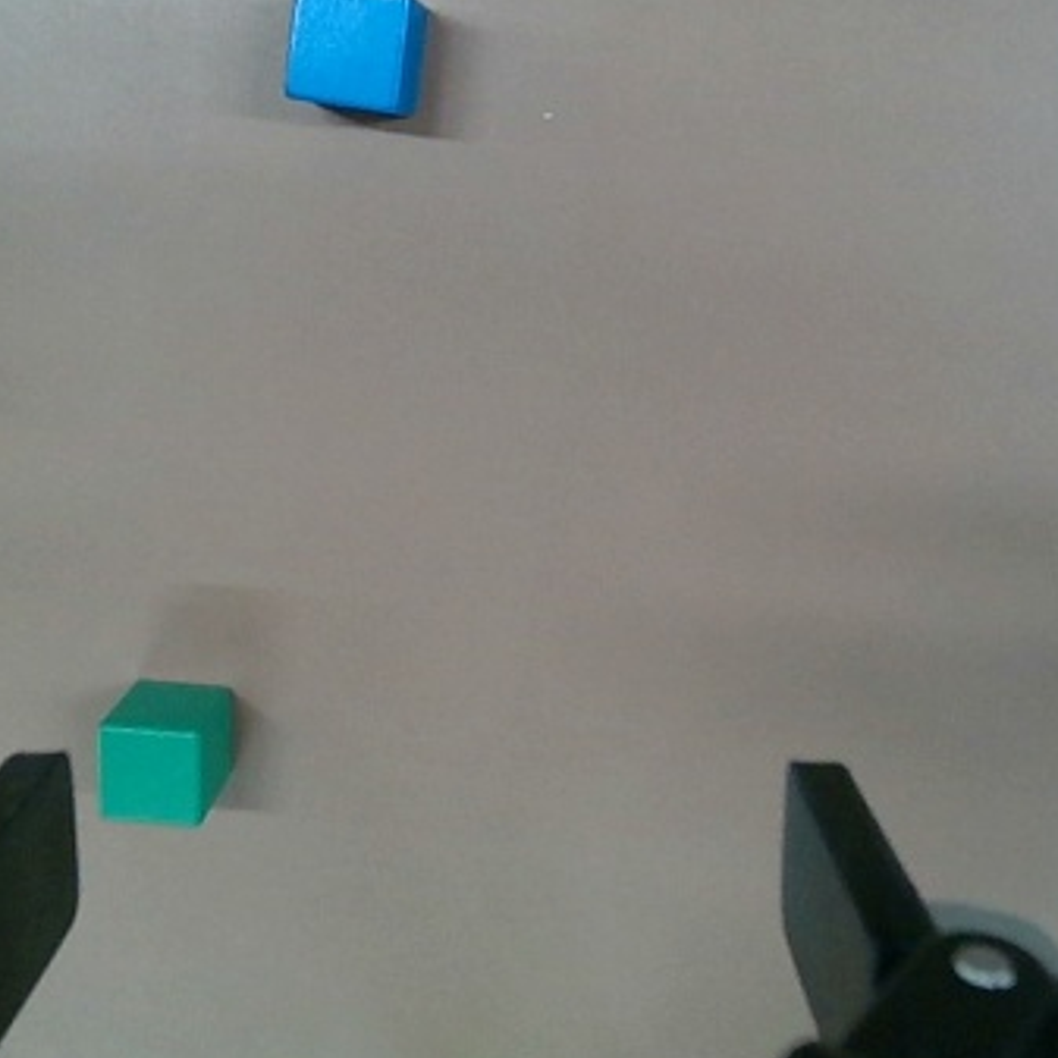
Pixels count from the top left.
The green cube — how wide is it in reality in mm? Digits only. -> 65
